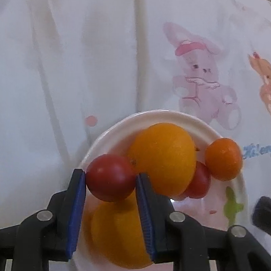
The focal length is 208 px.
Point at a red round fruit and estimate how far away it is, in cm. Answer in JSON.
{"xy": [110, 180], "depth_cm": 11.2}
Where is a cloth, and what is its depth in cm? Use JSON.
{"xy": [28, 71], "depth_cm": 16.9}
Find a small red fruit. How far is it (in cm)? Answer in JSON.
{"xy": [198, 182], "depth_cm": 18.2}
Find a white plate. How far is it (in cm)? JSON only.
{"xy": [238, 188], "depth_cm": 19.7}
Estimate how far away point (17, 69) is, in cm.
16.4
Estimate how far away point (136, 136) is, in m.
0.17
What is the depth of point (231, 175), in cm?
17.7
